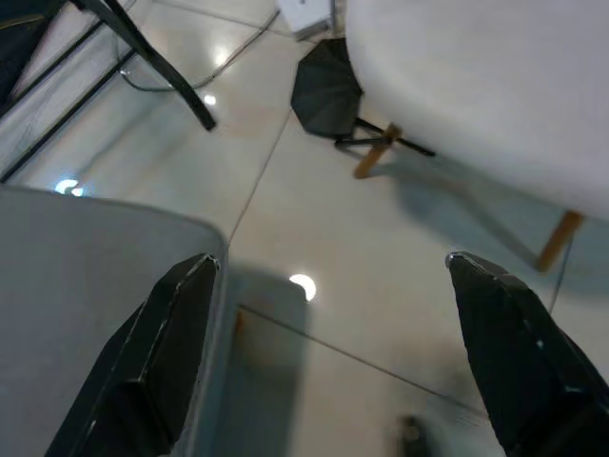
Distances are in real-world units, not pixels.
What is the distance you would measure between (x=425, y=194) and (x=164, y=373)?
31.30 inches

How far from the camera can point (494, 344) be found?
0.086 meters

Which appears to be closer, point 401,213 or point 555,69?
point 555,69

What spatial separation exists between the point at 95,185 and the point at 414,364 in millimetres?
798

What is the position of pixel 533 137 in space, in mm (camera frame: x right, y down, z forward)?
(202, -79, 353)

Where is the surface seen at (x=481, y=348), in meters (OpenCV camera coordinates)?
(0.041, 0.029, 0.092)

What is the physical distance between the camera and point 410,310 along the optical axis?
751mm

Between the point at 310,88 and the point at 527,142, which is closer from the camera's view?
the point at 527,142

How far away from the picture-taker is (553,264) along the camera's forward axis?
2.345 ft

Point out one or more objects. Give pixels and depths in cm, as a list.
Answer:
- chair legs [376,157]: 75.3 cm

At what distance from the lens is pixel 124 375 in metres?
0.066

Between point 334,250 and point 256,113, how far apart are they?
0.363 m

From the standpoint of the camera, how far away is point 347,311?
771 mm

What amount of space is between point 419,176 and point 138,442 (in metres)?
0.811

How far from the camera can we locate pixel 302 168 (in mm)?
853

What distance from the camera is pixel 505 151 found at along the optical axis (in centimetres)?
36.0

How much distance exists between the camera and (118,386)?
65 millimetres

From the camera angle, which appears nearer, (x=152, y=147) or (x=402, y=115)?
(x=402, y=115)
